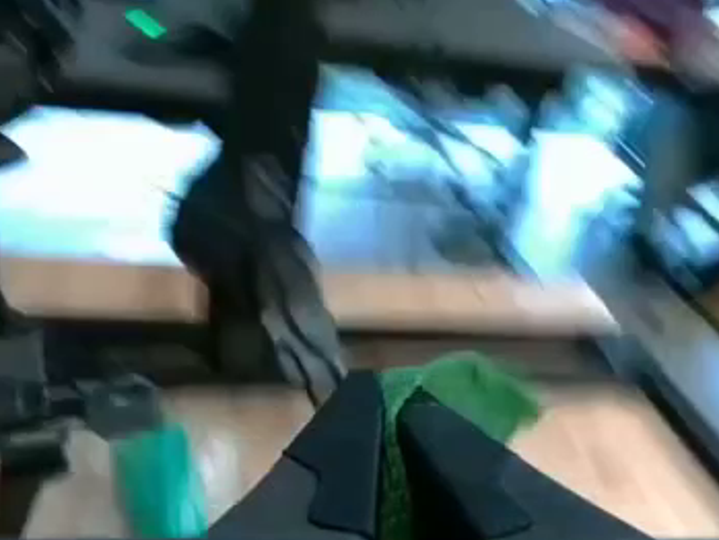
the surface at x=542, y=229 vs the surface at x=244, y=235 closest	the surface at x=244, y=235
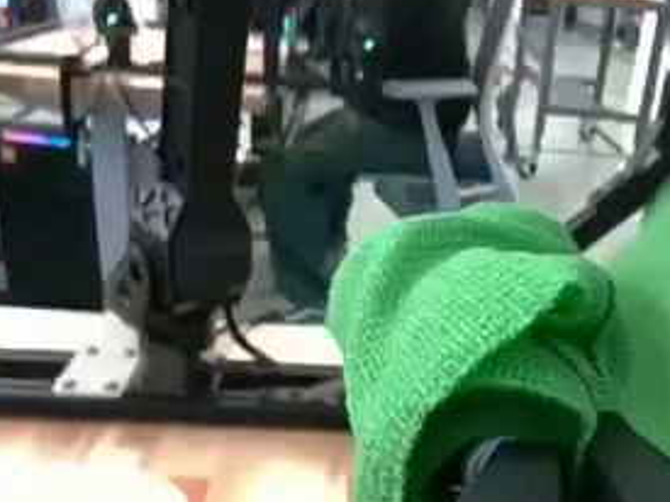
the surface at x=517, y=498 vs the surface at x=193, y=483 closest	the surface at x=517, y=498
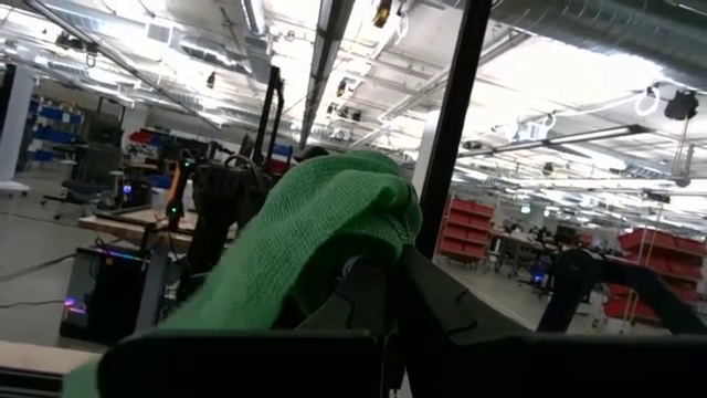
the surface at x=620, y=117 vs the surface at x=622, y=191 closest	the surface at x=620, y=117
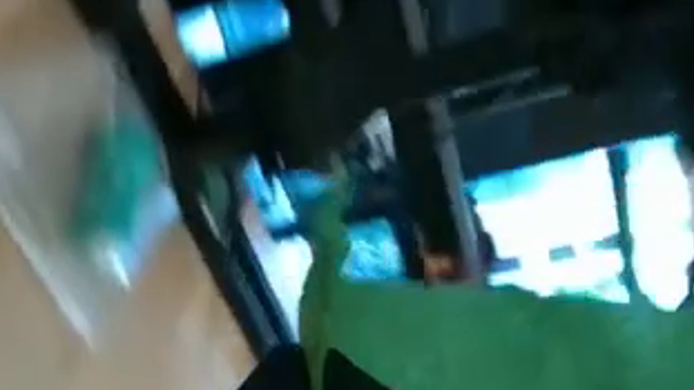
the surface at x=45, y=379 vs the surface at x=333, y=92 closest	the surface at x=45, y=379
